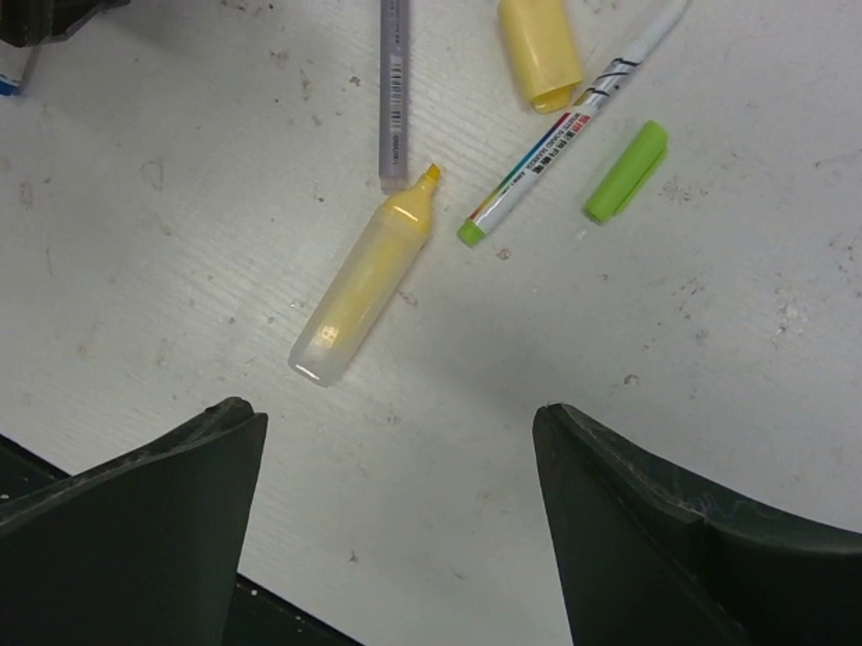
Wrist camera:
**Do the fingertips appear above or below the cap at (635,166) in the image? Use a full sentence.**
In the image, the fingertips are below the cap at (635,166).

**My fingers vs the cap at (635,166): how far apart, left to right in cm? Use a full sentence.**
The lateral shift required before the jaws line up with the cap at (635,166) is 9.4 cm right.

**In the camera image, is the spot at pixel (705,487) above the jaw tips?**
No.

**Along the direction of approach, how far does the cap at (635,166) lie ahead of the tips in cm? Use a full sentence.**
The fingertips would draw even with the cap at (635,166) after a forward move of 12.2 cm.

